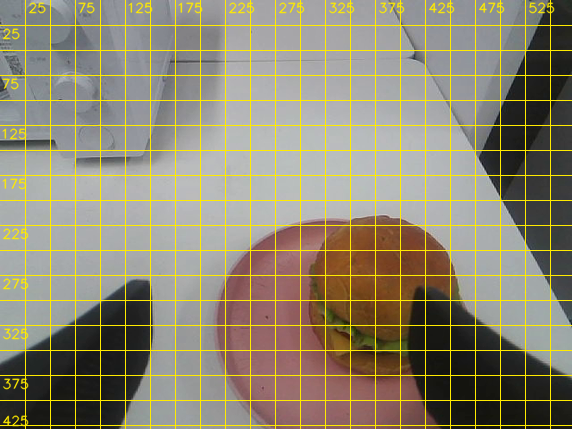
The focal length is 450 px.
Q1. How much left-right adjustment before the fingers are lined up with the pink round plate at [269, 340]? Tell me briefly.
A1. From here, 1.0 cm to the left.

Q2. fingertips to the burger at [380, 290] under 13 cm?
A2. No

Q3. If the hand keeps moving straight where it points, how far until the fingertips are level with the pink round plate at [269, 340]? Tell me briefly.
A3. 20.2 cm in the pointing direction.

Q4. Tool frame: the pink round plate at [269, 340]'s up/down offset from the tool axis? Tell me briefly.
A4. Target offset 16.8 cm down.

